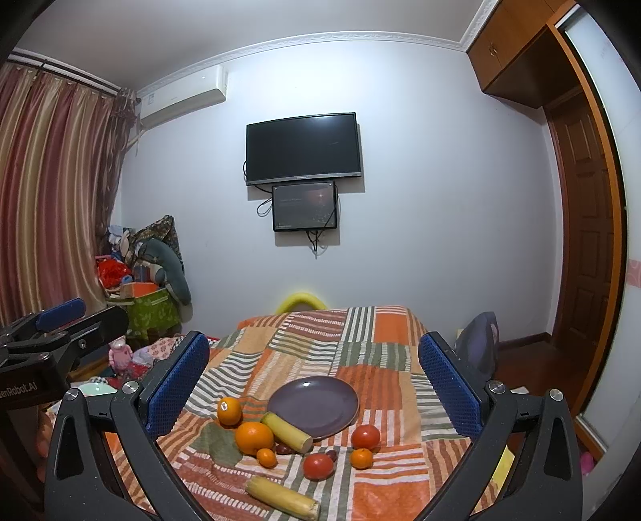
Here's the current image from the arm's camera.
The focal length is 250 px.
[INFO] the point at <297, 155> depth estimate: 1.4 m
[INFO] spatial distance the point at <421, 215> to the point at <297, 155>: 0.9 m
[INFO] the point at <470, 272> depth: 1.4 m
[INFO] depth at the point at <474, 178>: 1.4 m
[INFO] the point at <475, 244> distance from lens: 1.4 m
